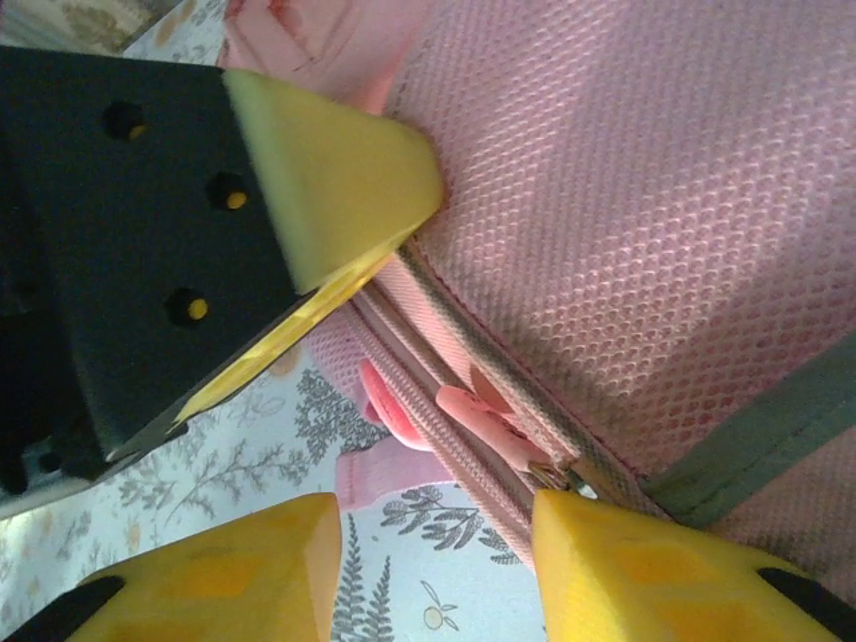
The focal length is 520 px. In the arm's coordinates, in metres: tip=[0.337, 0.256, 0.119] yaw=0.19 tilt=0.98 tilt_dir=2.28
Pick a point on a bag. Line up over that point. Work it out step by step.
Bag: at (629, 286)
Spot straight below the gripper: (492, 518)
Offset right in the picture ~ 0.040 m
Offset up in the picture ~ 0.033 m
Picture right, in the arm's axes = (cos(yaw), sin(yaw)) = (cos(0.19), sin(0.19)) = (0.982, 0.189)
Picture up, in the arm's axes = (-sin(yaw), cos(yaw)) = (-0.189, 0.982)
Move = offset right * picture right + offset up * picture up = 0.040 * (0.982, 0.189) + 0.033 * (-0.189, 0.982) = (0.033, 0.040) m
New position = tip + move = (0.337, 0.256) + (0.033, 0.040) = (0.370, 0.296) m
Length of the move = sqrt(0.033**2 + 0.040**2) = 0.052 m
Lined up already (within 0.02 m)? 0.052 >= 0.02, so no
